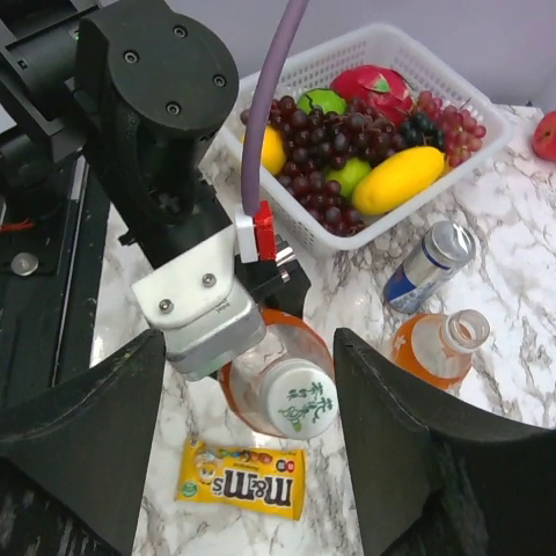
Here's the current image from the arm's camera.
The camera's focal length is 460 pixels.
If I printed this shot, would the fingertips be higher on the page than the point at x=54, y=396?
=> yes
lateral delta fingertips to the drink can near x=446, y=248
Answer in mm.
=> right by 189 mm
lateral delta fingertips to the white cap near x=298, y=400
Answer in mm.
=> right by 19 mm
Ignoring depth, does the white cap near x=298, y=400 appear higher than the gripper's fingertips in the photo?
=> no
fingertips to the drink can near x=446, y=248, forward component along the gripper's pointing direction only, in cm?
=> 23.5 cm
